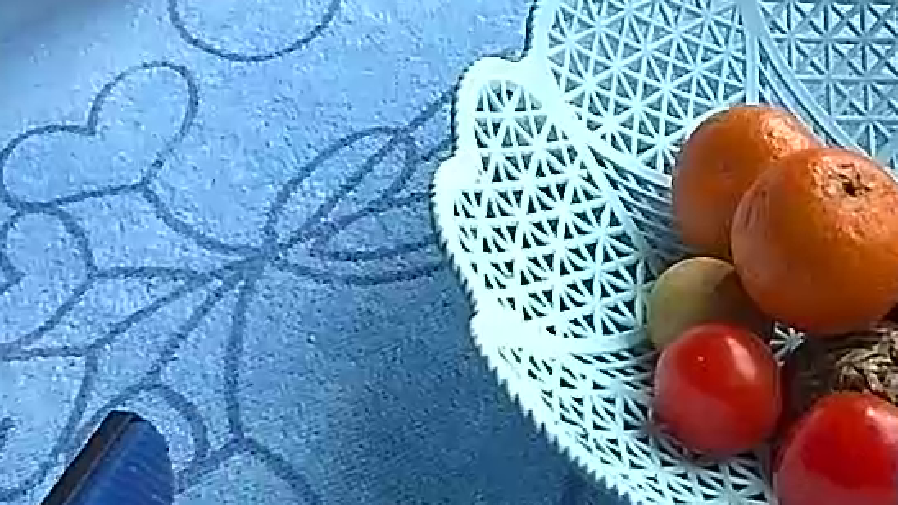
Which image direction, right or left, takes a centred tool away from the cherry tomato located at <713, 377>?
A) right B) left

B) left

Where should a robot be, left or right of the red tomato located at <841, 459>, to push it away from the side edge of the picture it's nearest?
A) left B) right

B) right

